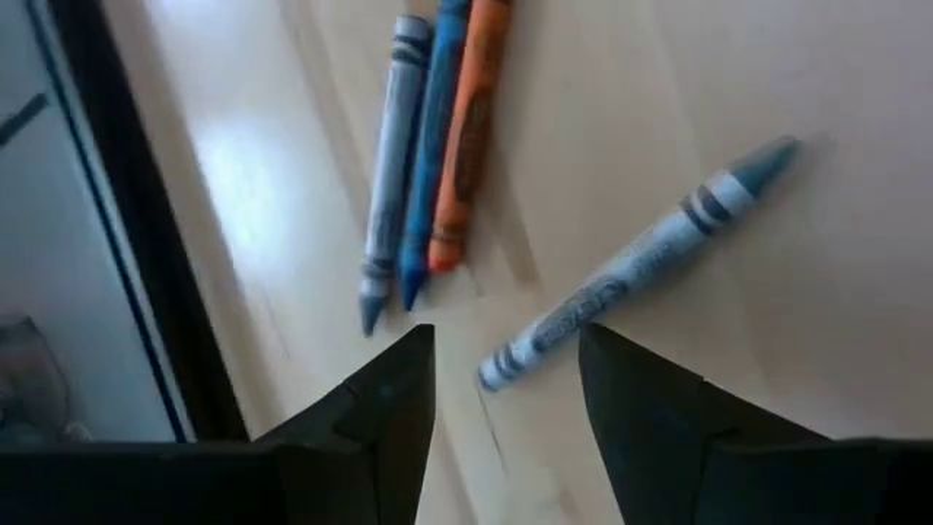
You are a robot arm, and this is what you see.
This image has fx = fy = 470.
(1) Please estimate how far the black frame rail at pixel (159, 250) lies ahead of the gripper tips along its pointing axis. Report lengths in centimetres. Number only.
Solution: 8.1
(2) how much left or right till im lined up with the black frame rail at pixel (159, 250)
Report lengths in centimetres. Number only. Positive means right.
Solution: -13.4
